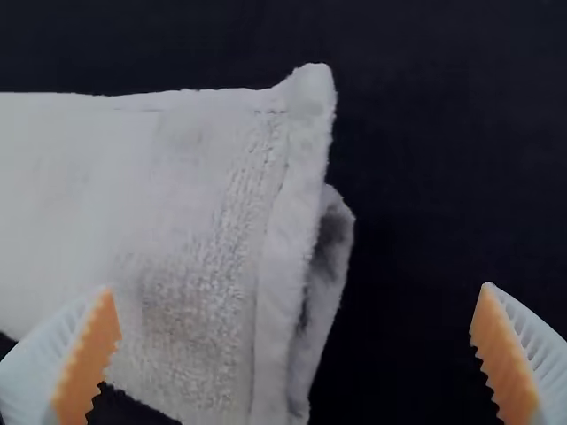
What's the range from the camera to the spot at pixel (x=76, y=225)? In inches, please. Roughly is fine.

Roughly 7 inches.

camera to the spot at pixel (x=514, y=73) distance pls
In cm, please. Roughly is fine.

I'd say 15 centimeters.

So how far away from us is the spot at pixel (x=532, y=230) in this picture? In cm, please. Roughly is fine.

Around 13 centimeters.

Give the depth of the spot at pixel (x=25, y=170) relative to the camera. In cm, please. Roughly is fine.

Close to 18 centimeters.

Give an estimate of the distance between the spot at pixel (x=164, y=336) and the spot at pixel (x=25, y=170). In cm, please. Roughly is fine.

They're about 11 centimeters apart.

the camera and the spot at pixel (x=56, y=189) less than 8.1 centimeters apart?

no

